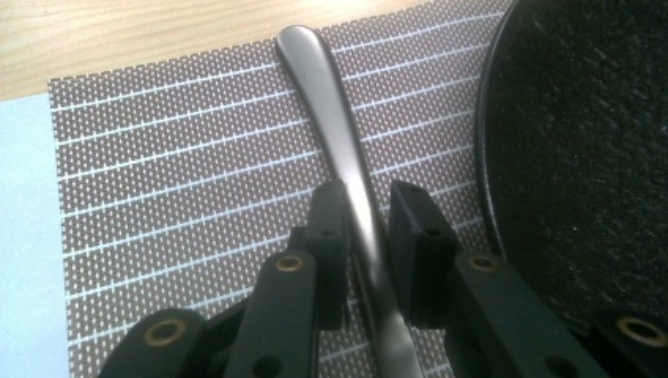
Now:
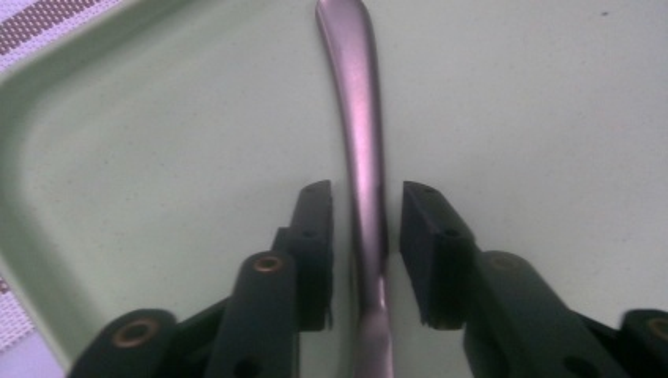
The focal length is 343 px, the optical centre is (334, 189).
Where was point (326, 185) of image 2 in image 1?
moved
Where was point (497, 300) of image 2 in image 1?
on the gripper
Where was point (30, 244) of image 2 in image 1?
out of view
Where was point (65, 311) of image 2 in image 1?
out of view
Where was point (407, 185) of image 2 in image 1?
on the gripper
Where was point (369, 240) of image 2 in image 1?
moved
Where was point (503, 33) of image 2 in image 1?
out of view
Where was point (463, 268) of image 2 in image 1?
on the gripper
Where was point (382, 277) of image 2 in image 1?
moved
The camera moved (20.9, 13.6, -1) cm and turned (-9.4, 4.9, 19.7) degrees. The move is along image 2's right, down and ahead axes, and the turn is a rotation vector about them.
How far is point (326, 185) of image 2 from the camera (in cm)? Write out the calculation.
Same point in image 1: it moved, so can't triangulate
Depth: about 10.0 cm
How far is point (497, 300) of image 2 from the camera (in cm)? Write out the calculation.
Same point in image 1: it moves with the camera, so can't triangulate
Depth: about 5.9 cm
